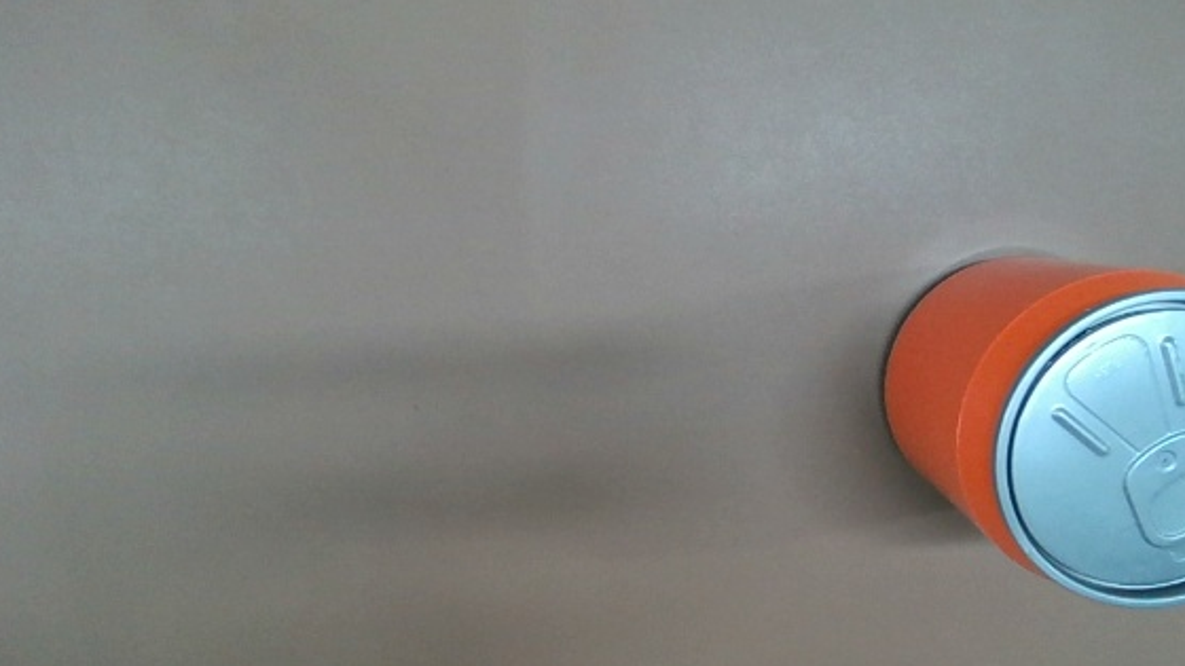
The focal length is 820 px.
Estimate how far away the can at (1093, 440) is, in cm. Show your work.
Physical size ≈ 16.6 cm
Endpoints: (1032, 570), (1173, 274)
Size in the image = √((1173 - 1032)² + (570 - 274)²) = 328 px
Distance = focal length · physical size / size in the image = 820 · 16.6 / 328 = 41.5 cm
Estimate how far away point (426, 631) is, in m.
0.658
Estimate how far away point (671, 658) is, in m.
0.656
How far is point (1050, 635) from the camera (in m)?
0.642
